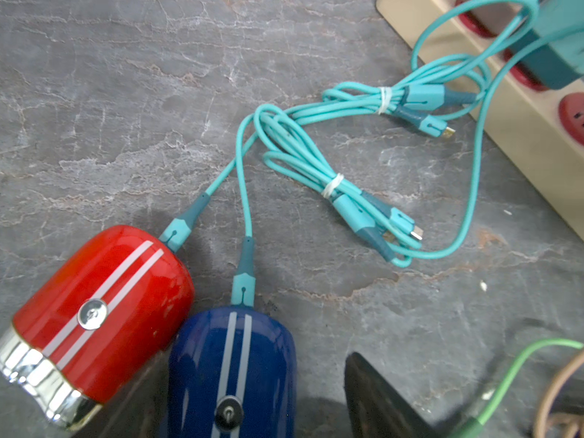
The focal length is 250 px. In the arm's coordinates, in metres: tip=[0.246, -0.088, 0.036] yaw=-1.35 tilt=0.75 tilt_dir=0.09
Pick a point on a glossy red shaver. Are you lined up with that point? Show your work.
Glossy red shaver: at (108, 312)
Where the gripper would land if lowered vertically: (257, 360)
Gap right in the picture ≈ -0.058 m
Gap up in the picture ≈ 0.016 m
Picture right, in the arm's axes = (cos(yaw), sin(yaw)) = (cos(-1.35), sin(-1.35)) = (0.219, -0.976)
Picture up, in the arm's axes = (-sin(yaw), cos(yaw)) = (0.976, 0.219)
Move = gap right × picture right + gap up × picture up = -0.058 × (0.219, -0.976) + 0.016 × (0.976, 0.219) = (0.003, 0.060) m
New position = tip + move = (0.246, -0.088) + (0.003, 0.060) = (0.249, -0.028) m
Distance to move = √(0.003² + 0.060²) = 0.060 m
Lined up (within 0.02 m)? 0.060 ≥ 0.02, so no
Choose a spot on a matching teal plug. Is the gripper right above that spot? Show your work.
Matching teal plug: at (178, 230)
Where the gripper would land if lowered vertically: (257, 360)
Gap right in the picture ≈ -0.037 m
Gap up in the picture ≈ 0.051 m
Picture right, in the arm's axes = (cos(yaw), sin(yaw)) = (cos(-1.35), sin(-1.35)) = (0.219, -0.976)
Picture up, in the arm's axes = (-sin(yaw), cos(yaw)) = (0.976, 0.219)
Move = gap right × picture right + gap up × picture up = -0.037 × (0.219, -0.976) + 0.051 × (0.976, 0.219) = (0.042, 0.047) m
New position = tip + move = (0.246, -0.088) + (0.042, 0.047) = (0.288, -0.041) m
Distance to move = √(0.042² + 0.047²) = 0.063 m
Lined up (within 0.02 m)? 0.063 ≥ 0.02, so no
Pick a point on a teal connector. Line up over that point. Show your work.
Teal connector: at (244, 279)
Where the gripper would land if lowered vertically: (257, 360)
Gap right in the picture ≈ -0.005 m
Gap up in the picture ≈ 0.030 m
Picture right, in the arm's axes = (cos(yaw), sin(yaw)) = (cos(-1.35), sin(-1.35)) = (0.219, -0.976)
Picture up, in the arm's axes = (-sin(yaw), cos(yaw)) = (0.976, 0.219)
Move = gap right × picture right + gap up × picture up = -0.005 × (0.219, -0.976) + 0.030 × (0.976, 0.219) = (0.028, 0.011) m
New position = tip + move = (0.246, -0.088) + (0.028, 0.011) = (0.274, -0.077) m
Distance to move = √(0.028² + 0.011²) = 0.030 m
Lined up already (within 0.02 m)? 0.030 ≥ 0.02, so no
